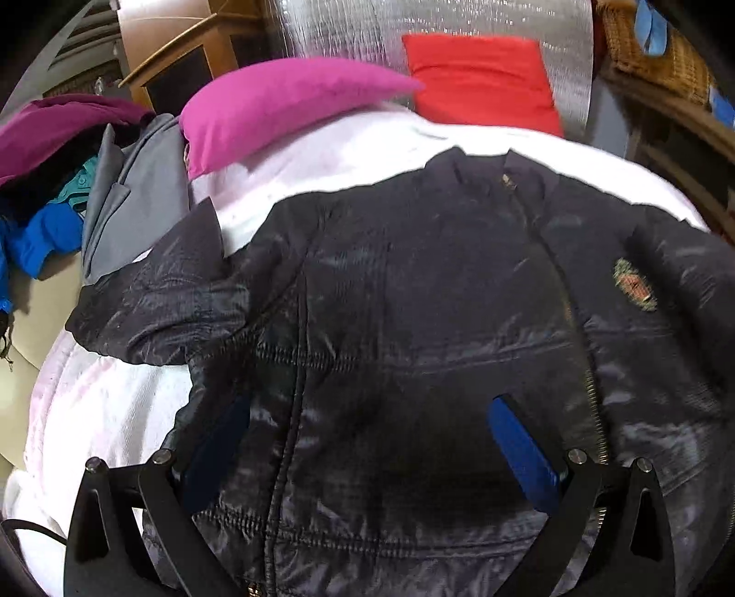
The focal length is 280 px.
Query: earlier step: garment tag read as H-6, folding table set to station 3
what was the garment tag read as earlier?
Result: the garment tag was read as H-6.
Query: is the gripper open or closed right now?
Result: it's open, with a wide gap between the fingers.
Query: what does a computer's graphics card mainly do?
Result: it mainly handles drawing the images that get shown on the screen.
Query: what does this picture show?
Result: a dark zip-up jacket with a small badge on the chest is spread out on a white sheet, with a gripper's two fingers reaching in from the bottom.
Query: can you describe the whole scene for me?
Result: a shiny black jacket lies spread over a white-covered surface, with a pink pillow and a red cushion behind it. clothes in grey, blue and purple are piled on the left, and there's a wicker basket on a wooden shelf at the top right. two black gripper fingers with blue pads come in from the bottom edge.
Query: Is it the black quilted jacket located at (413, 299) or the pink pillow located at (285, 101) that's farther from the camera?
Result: The pink pillow
